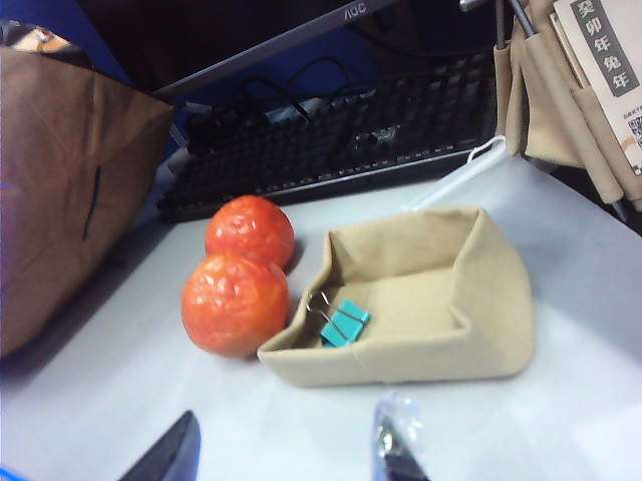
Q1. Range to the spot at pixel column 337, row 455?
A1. about 241 millimeters

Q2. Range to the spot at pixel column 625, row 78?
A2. about 267 millimeters

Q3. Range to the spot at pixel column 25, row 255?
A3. about 420 millimeters

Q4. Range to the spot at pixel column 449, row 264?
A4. about 304 millimeters

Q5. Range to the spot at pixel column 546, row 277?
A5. about 269 millimeters

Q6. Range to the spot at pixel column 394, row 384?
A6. about 258 millimeters

